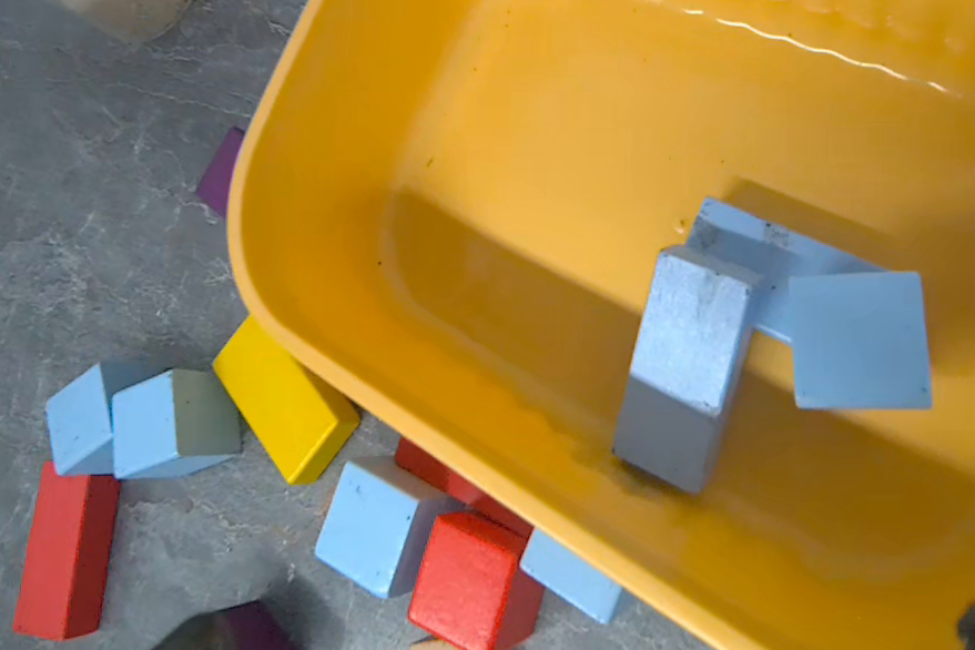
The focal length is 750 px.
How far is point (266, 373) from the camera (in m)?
0.276
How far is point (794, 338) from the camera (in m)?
0.180
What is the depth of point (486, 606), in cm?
21.1
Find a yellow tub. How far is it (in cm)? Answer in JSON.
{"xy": [613, 28], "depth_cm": 26.6}
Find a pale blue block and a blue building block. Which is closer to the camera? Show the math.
Pale blue block: pixel (81, 416), depth ≈ 28.2 cm
Blue building block: pixel (385, 509), depth ≈ 22.8 cm
Compare the depths: 22.8 < 28.2
Answer: blue building block
